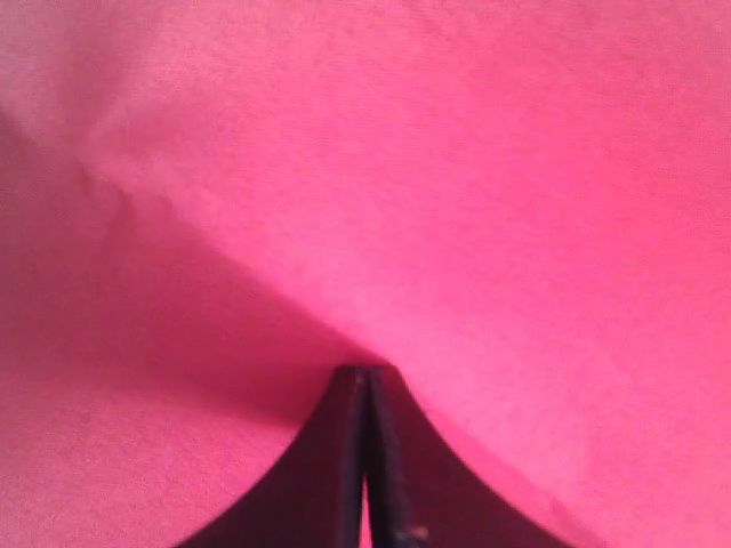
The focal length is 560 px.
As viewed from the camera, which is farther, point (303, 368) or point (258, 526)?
point (303, 368)

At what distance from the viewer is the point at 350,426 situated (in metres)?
0.09

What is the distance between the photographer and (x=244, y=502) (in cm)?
7.0

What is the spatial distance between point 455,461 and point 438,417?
0.143 ft

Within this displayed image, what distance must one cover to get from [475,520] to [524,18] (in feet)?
0.28

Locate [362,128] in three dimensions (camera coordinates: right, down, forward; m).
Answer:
(0.000, -0.024, 0.108)

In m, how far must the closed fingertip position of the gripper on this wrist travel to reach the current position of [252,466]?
0.03

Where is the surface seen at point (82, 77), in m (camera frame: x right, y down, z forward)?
(-0.051, -0.032, 0.103)

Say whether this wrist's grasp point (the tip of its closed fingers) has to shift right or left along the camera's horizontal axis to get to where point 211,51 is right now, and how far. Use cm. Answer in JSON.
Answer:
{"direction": "left", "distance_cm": 2.9}

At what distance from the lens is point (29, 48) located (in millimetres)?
102

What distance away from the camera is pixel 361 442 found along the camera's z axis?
95 mm

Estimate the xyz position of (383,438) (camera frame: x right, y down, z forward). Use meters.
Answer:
(0.003, 0.029, 0.088)

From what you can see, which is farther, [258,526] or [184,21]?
[184,21]

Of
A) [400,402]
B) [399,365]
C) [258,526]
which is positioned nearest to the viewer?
[258,526]

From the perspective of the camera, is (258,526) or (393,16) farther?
(393,16)

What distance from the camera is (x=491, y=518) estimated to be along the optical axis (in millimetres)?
66

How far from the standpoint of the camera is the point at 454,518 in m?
0.07

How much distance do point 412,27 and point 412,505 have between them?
8.0 cm

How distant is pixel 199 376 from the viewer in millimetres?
117

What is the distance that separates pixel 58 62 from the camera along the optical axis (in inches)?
4.03

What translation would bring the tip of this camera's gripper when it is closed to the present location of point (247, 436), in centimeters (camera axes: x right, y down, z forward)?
(-2.6, 0.6, 0.1)

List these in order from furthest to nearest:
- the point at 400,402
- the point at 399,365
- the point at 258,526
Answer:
the point at 399,365 → the point at 400,402 → the point at 258,526

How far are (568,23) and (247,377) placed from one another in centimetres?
9.4

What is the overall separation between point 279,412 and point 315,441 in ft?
0.12

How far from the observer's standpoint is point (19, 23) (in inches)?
3.98
